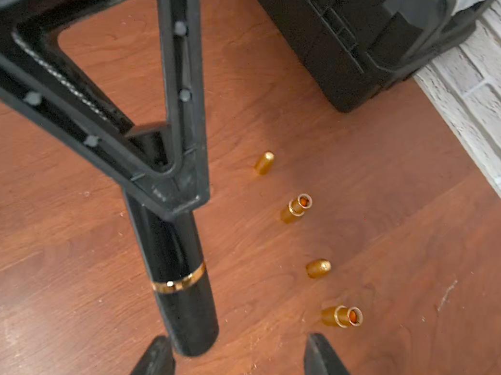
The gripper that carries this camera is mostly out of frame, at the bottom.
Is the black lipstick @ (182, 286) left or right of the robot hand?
left
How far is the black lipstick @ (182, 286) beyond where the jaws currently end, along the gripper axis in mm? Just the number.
22
